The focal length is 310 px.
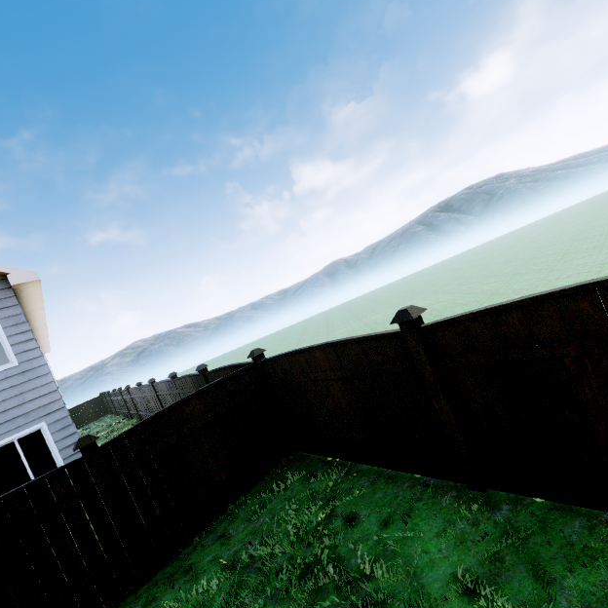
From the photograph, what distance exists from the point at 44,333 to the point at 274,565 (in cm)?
1645

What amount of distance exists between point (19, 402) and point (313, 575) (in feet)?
28.5

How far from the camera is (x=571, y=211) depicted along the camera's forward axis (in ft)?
119

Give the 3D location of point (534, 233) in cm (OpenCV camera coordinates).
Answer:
(2284, -694, 3056)

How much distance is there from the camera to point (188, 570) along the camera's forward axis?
4.32m

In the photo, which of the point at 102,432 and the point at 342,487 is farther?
the point at 102,432

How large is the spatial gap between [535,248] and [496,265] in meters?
2.79

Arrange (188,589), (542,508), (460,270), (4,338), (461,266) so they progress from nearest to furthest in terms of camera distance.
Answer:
1. (542,508)
2. (188,589)
3. (4,338)
4. (460,270)
5. (461,266)

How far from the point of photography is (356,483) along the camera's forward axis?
459 centimetres

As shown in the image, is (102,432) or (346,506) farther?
(102,432)

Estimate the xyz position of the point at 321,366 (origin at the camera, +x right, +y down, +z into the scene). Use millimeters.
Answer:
(283, 1005, 4950)

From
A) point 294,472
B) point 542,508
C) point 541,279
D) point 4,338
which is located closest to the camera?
point 542,508

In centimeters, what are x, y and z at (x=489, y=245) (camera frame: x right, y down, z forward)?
(2369, -745, 3938)

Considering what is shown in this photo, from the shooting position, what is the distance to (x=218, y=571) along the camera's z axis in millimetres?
4053

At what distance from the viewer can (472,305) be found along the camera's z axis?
506 inches

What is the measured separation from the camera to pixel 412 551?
125 inches

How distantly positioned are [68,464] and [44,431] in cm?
532

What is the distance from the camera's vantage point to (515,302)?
2720 mm

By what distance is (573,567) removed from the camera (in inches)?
96.5

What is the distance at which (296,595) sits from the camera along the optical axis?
3.24 metres

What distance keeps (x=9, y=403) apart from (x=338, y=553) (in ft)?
29.2

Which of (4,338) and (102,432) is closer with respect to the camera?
(4,338)

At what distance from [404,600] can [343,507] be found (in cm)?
152
